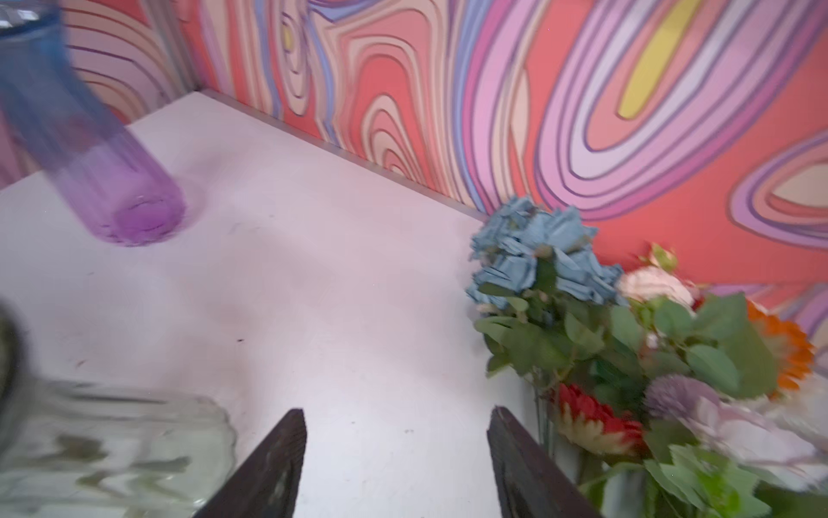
lateral delta fingertips to the leaf at pixel (x=714, y=367)
In cm, please. Format: JSON Count right as positive. -> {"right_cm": 29.1}
Along the approach axis only, how far from the fingertips to the leaf at pixel (x=714, y=367) in cm? Format: JSON -> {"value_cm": 13.8}
